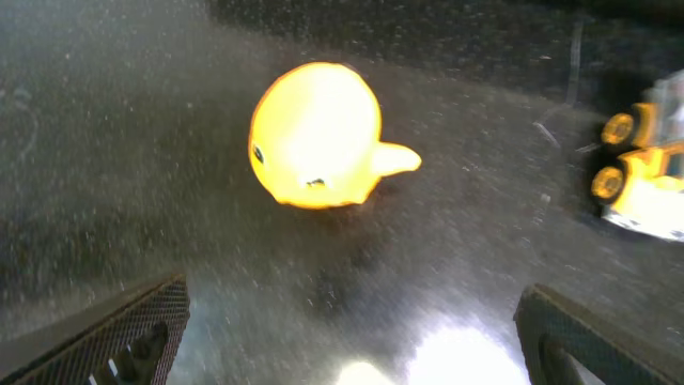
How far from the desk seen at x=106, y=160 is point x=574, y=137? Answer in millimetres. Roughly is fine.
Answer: 399
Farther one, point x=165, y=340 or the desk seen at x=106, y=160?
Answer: desk seen at x=106, y=160
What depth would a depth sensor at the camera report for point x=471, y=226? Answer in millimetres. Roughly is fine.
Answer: 271
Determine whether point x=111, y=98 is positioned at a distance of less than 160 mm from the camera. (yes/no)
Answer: no
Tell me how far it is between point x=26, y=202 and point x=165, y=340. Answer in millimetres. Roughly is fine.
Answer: 310
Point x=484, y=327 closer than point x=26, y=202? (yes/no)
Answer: yes
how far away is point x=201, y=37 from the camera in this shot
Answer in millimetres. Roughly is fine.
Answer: 323
